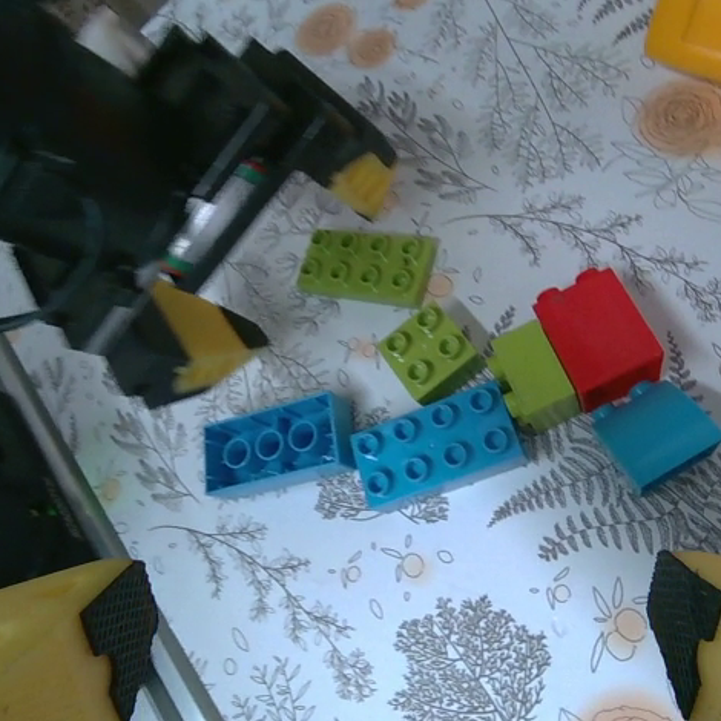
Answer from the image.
To push the blue lego at 660,431 closer to the blue brick at 456,441, which way in the camera image should the gripper shove it, left or right?
Answer:
left
Spin the picture a full turn in its own plane. Which side of the blue brick at 456,441 is the blue lego at 660,431 on then, right or left?
Answer:
right
